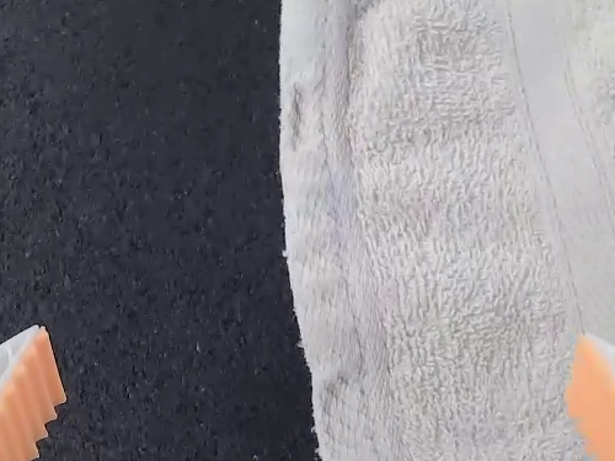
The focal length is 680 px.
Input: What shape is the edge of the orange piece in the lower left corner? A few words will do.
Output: Jagged, with tooth-like ridges
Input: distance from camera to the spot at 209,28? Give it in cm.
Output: 18.6
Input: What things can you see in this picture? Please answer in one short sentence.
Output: A white towel lies on a dark, rough-textured surface, with orange and white gripper fingers at the lower corners.
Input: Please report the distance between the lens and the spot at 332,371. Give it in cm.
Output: 15.6
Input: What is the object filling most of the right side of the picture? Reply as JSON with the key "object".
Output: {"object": "white towel"}
